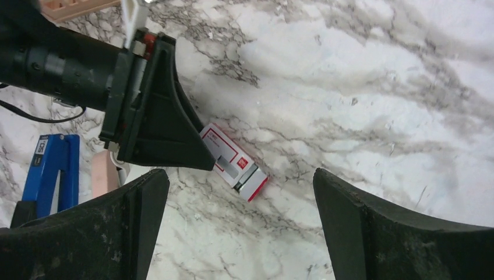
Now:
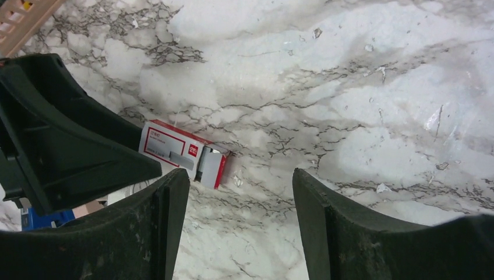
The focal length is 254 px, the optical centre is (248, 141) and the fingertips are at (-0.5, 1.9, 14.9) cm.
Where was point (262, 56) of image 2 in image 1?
[306, 101]
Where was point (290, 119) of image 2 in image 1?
[312, 157]
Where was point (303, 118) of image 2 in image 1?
[322, 159]
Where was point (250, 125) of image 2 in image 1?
[277, 149]
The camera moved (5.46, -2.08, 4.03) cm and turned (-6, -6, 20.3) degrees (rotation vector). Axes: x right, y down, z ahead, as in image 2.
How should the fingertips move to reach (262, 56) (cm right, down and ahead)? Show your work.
Match in image 1: (306, 101)
Lens distortion: small
Corrected for the turn = (306, 101) rotated by (6, 6, -20.3) degrees = (313, 49)
Parallax in x = 313 − 262 = 51 px
Pixels from centre = 313 − 248 = 65 px
Depth = (focal length × move right − pixels from centre × move ahead) ÷ parallax = (254 × 5.46 − 65 × 4.03) ÷ 51 = (1386.84 − 261.95) ÷ 51 = 1124.89 ÷ 51 = 22.1 cm
Right of the camera = (x − centre x) × depth ÷ focal length = (262 − 248) × 22.1 ÷ 254 = 1.2 cm
Down from the camera = (y − centre y) × depth ÷ focal length = (56 − 141) × 22.1 ÷ 254 = -7.4 cm
From the fingertips = (right, down, depth) − fingertips = (1.2, -7.4, 22.1) − (-0.5, 1.9, 14.9) = (1.7, -9.3, 7.2) cm
Between the fingers? no
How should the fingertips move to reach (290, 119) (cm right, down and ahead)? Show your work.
Match in image 1: (312, 157)
Lens distortion: small
Corrected for the turn = (312, 157) rotated by (6, 6, -20.3) degrees = (338, 102)
Parallax in x = 338 − 290 = 48 px
Pixels from centre = 338 − 248 = 90 px
Depth = (focal length × move right − pixels from centre × move ahead) ÷ parallax = (254 × 5.46 − 90 × 4.03) ÷ 48 = (1386.84 − 362.7) ÷ 48 = 1024.14 ÷ 48 = 21.3 cm
Right of the camera = (x − centre x) × depth ÷ focal length = (290 − 248) × 21.3 ÷ 254 = 3.5 cm
Down from the camera = (y − centre y) × depth ÷ focal length = (119 − 141) × 21.3 ÷ 254 = -1.8 cm
From the fingertips = (right, down, depth) − fingertips = (3.5, -1.8, 21.3) − (-0.5, 1.9, 14.9) = (4.0, -3.7, 6.4) cm
Between the fingers? no
